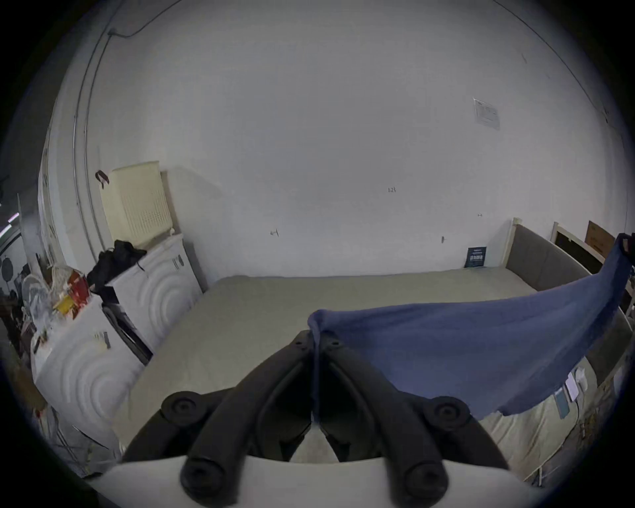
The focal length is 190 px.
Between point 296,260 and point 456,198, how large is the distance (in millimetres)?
999

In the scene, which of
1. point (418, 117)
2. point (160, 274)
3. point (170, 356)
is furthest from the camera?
point (160, 274)

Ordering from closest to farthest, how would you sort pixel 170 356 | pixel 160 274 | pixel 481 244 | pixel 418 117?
pixel 170 356
pixel 418 117
pixel 160 274
pixel 481 244

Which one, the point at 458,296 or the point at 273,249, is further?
the point at 273,249

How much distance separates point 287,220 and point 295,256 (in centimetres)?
21.7

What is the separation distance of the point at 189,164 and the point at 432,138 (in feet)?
4.496

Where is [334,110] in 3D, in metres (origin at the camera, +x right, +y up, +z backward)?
(0.080, 0.686, -0.719)

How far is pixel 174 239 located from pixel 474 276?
1792mm

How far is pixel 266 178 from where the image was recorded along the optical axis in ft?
2.943

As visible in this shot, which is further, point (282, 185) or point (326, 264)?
point (326, 264)

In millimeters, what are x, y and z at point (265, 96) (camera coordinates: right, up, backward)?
(-265, 800, -697)

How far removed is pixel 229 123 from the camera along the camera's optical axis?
0.767 meters

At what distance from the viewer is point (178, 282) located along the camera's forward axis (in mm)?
910

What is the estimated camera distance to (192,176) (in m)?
0.908

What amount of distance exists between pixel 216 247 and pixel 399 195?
3.720 ft

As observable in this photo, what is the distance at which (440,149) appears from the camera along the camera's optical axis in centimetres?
73.4

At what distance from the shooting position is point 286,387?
6.4 centimetres

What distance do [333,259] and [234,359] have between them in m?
0.722

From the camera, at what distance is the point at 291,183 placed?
90.1 cm

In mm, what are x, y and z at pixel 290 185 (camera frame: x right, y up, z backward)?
(-141, 354, -903)

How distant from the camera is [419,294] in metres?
0.818

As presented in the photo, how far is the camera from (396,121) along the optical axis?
27.88 inches

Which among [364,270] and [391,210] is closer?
[391,210]
